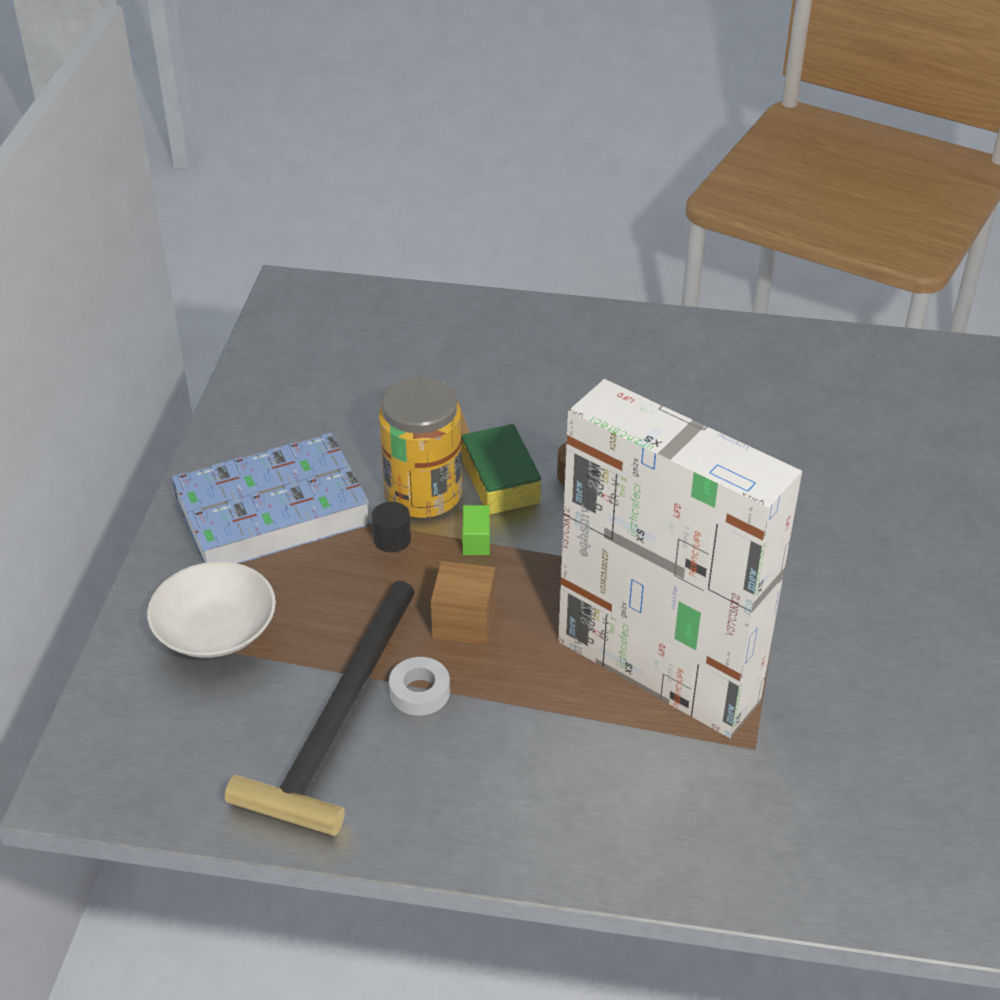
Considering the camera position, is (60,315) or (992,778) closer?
(992,778)

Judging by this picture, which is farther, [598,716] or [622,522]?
[598,716]

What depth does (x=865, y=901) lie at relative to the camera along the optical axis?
1.416 m

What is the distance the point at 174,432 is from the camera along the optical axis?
2.285 meters

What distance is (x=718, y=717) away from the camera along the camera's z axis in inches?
60.63

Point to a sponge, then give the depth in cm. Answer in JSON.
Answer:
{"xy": [501, 468], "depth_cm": 177.4}

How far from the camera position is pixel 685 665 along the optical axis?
1526 mm

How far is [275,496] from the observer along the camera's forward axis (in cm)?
174.9

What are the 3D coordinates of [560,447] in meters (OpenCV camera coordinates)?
(0.069, -0.060, 1.811)

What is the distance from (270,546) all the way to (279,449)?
13.5 cm

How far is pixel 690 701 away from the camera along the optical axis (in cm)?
155.4

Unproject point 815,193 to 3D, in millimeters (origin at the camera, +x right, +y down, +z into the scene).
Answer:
(517, -502, 2588)

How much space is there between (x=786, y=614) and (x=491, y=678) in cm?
32.4

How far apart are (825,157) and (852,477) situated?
3.347ft

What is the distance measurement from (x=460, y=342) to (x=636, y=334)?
0.225 m

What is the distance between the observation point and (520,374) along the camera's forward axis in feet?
6.432

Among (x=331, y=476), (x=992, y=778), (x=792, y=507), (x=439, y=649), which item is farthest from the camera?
(x=331, y=476)

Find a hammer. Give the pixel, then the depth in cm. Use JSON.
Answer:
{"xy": [324, 732], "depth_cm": 152.2}

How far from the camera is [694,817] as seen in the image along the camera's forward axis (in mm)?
1481
